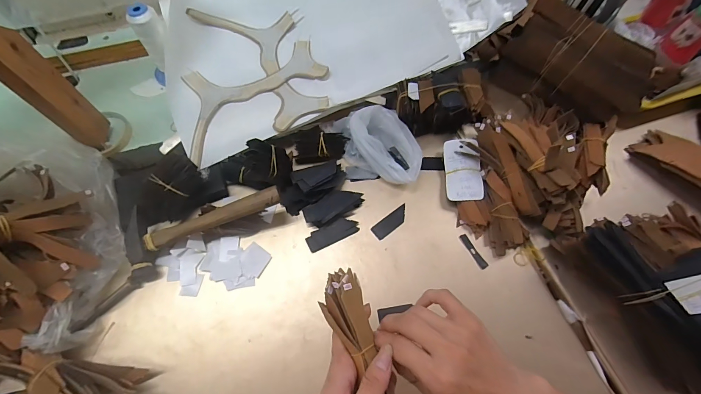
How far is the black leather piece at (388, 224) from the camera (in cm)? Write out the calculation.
Opposite edges: (372, 232), (405, 206)
Physical size ≈ 6.3 cm
Size in the image = √((405 − 372)² + (232 − 206)²) = 42 px
Focal length ≈ 310 px
Depth = focal length × physical size / size in the image = 310 × 6.3 / 42 = 46.5 cm
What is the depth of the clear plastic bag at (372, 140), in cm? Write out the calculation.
Opposite edges: (364, 107), (402, 184)
Physical size ≈ 13.4 cm
Size in the image = √((402 − 364)² + (184 − 107)²) = 86 px
Depth = focal length × physical size / size in the image = 310 × 13.4 / 86 = 48.3 cm
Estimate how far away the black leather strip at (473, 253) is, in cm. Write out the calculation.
Opposite edges: (460, 235), (485, 268)
Physical size ≈ 5.9 cm
Size in the image = √((485 − 460)² + (268 − 235)²) = 41 px
Depth = focal length × physical size / size in the image = 310 × 5.9 / 41 = 44.6 cm
